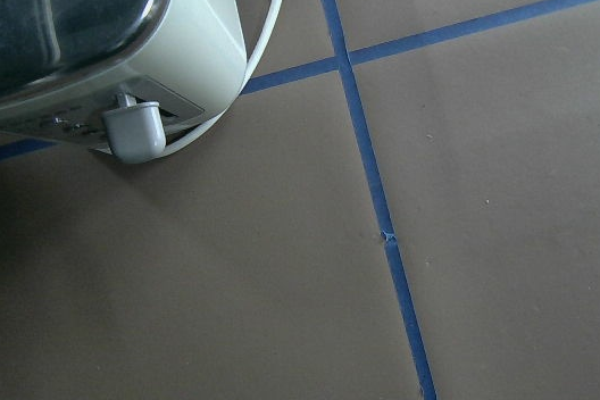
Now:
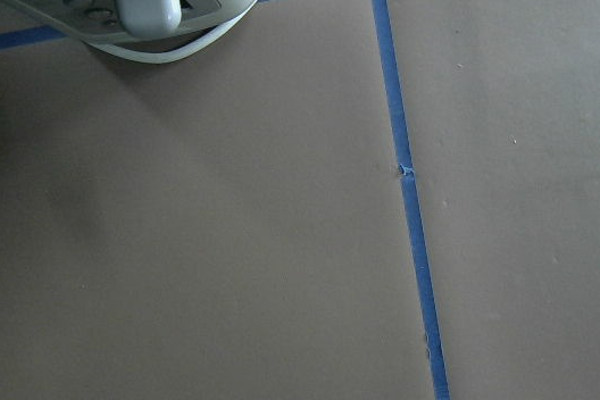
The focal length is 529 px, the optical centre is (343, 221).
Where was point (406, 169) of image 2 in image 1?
[388, 235]
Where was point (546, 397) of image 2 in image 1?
out of view
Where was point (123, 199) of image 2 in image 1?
[130, 284]
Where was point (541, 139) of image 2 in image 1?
[512, 196]
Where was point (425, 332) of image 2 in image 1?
[420, 386]
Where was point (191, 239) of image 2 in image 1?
[195, 315]
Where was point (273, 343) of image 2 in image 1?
out of view
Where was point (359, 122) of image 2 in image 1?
[341, 195]
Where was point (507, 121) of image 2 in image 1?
[478, 182]
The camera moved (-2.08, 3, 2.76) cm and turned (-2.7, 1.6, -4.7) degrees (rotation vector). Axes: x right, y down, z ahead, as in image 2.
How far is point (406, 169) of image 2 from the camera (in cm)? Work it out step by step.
Match in image 1: (388, 235)
Lens distortion: small
Corrected for the turn = (388, 235) rotated by (2.7, -1.6, 4.7) degrees = (373, 213)
Disparity in y = 213 - 169 = 44 px
Pixels from centre = 213 - 221 = -8 px
Depth = (focal length · move down - pixels from centre · move ahead) / disparity = (529 · 3 - (-8) · 2.76) / 44 = (1587 - (-22.08)) / 44 = 1609.08 / 44 = 36.6 cm
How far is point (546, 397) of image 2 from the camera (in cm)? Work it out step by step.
Match in image 1: out of view, so can't triangulate
Depth by eye ≈ 37.4 cm
